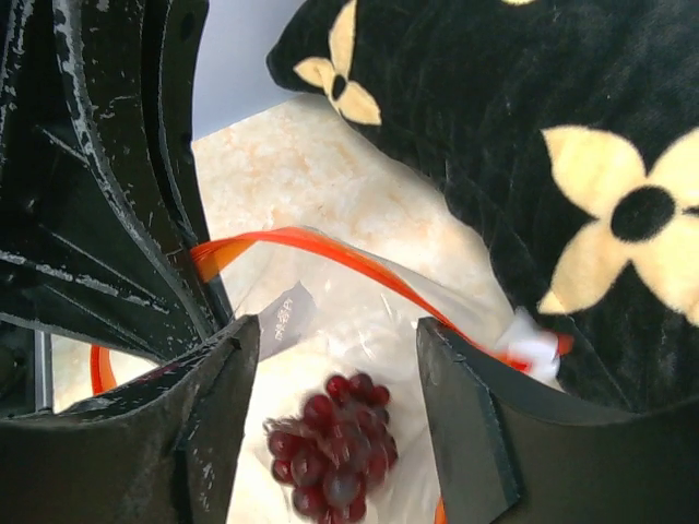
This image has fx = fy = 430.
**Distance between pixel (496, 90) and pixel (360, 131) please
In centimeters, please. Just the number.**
18.4

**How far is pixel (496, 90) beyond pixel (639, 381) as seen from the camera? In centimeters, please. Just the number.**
6.4

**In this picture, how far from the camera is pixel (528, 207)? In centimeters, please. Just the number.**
30.1

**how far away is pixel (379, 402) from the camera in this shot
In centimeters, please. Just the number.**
30.9

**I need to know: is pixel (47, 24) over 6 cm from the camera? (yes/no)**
yes

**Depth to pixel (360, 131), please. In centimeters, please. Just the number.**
46.6

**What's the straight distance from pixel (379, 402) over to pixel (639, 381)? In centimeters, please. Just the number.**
16.3

